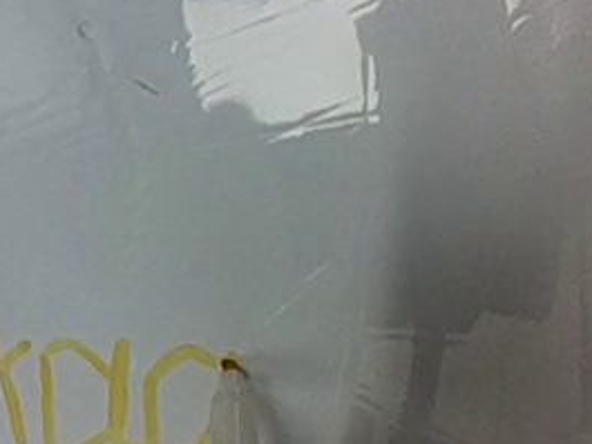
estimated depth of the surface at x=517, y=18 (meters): 0.12
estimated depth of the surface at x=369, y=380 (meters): 0.15
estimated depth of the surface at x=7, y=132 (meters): 0.14
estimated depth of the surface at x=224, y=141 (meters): 0.13
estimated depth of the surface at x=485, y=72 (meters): 0.12
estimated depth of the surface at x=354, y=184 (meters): 0.13
